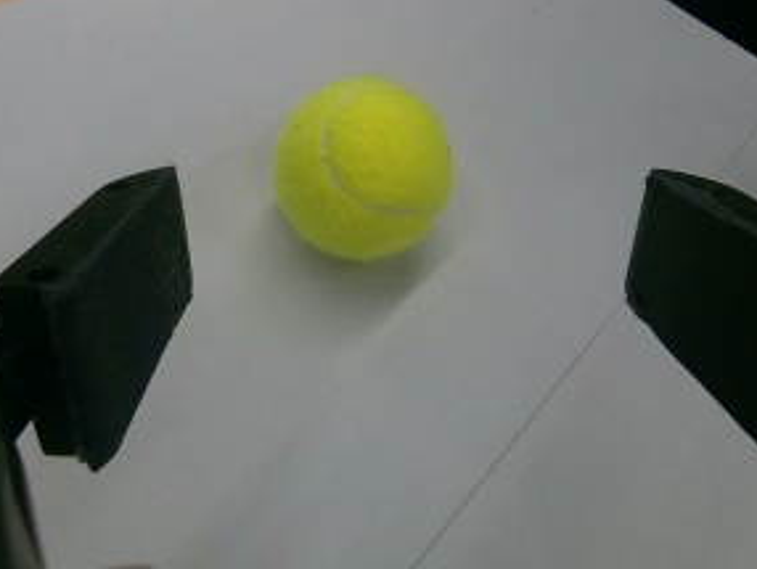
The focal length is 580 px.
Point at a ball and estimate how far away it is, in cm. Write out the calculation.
Location: (363, 168)
Endpoints: (362, 78), (362, 260)
Size in pixels = 260 − 78 = 182 px
Real size ≈ 6.4 cm
Depth = focal length × real size / size in pixels = 580 × 6.4 / 182 = 20.4 cm
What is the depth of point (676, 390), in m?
0.23
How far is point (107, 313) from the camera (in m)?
0.08
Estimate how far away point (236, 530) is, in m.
0.17
